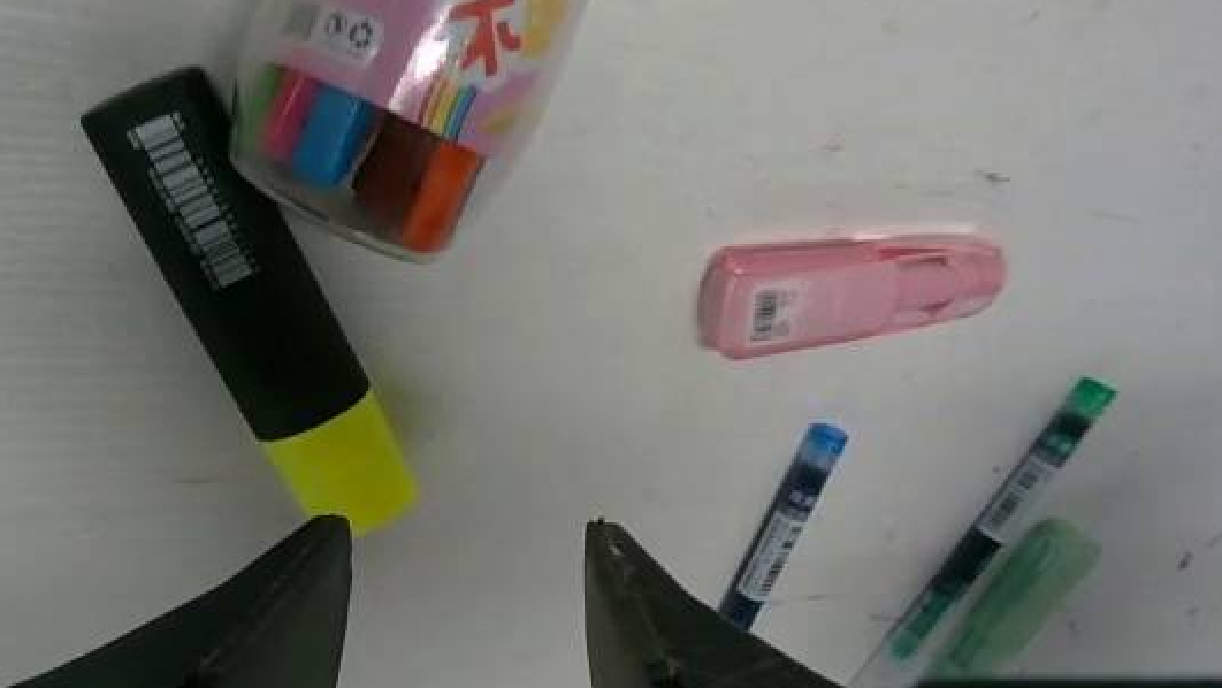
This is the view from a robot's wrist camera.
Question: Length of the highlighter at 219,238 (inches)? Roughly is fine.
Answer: 4 inches

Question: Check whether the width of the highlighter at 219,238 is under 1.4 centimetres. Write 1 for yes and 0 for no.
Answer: 0

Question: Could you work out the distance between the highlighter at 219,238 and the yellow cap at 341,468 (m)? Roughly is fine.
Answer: 0.06 metres

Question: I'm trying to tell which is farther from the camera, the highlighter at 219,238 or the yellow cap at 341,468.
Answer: the yellow cap

